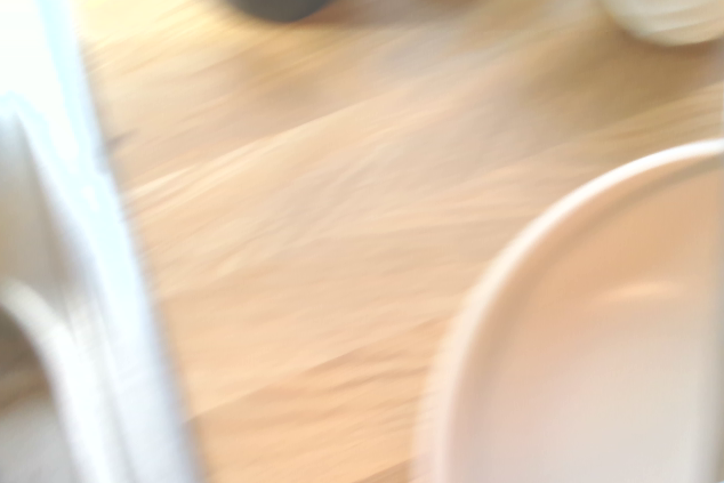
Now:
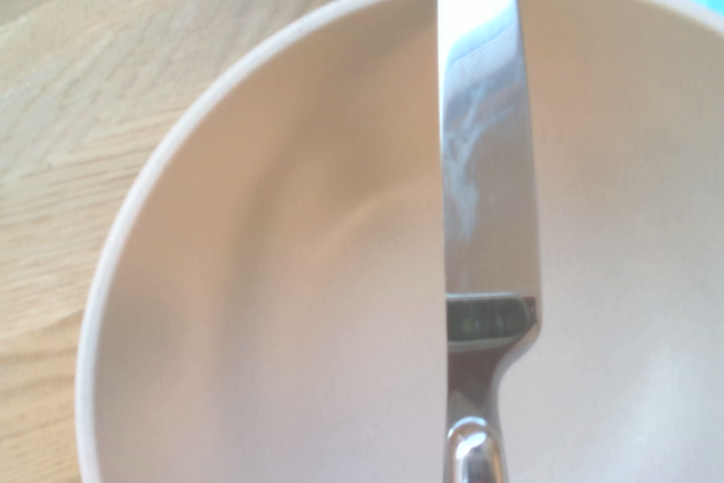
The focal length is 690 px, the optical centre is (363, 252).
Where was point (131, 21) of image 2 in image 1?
[432, 126]
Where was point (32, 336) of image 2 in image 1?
[327, 363]
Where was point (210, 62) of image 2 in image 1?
[490, 165]
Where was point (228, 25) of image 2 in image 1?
[508, 138]
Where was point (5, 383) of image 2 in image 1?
[301, 398]
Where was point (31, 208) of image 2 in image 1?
[338, 261]
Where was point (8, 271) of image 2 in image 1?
[314, 309]
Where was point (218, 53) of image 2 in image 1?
[497, 158]
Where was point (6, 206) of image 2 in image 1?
[319, 257]
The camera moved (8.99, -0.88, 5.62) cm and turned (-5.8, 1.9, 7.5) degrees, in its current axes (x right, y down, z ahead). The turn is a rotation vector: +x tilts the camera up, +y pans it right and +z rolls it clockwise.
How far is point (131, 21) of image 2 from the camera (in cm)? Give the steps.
Same point in image 1: (432, 126)
Lens distortion: small
Without the rotation = (432, 126) rotated by (5.8, -1.9, -7.5) degrees = (388, 46)
Disparity in x = 388 - 131 = 257 px
Pixels from centre = 388 - 363 = 25 px
Depth = (focal length * move right - pixels from centre * move ahead) / disparity = (690 * 8.99 - 25 * 5.62) / 257 = (6203.1 - 140.5) / 257 = 6062.6 / 257 = 23.6 cm
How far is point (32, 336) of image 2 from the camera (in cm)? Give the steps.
Same point in image 1: (327, 363)
Lens distortion: small
Without the rotation = (327, 363) rotated by (5.8, -1.9, -7.5) degrees = (315, 298)
Disparity in x = 315 - 32 = 283 px
Pixels from centre = 315 - 363 = -48 px
Depth = (focal length * move right - pixels from centre * move ahead) / disparity = (690 * 8.99 - (-48) * 5.62) / 283 = (6203.1 - (-269.76)) / 283 = 6472.86 / 283 = 22.9 cm
